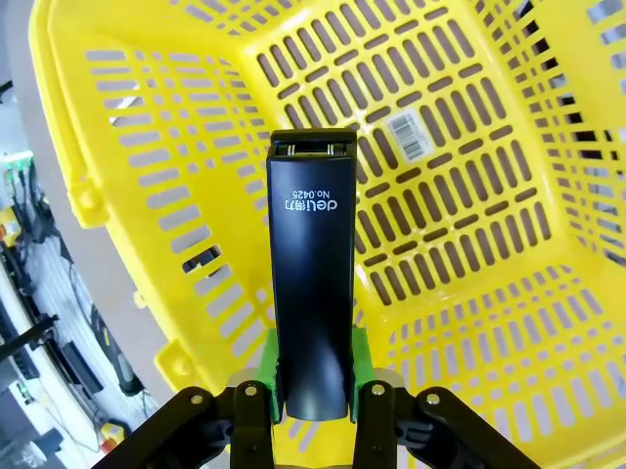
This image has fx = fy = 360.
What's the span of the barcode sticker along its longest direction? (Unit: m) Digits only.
0.039
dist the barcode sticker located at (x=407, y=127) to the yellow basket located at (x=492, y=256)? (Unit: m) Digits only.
0.127
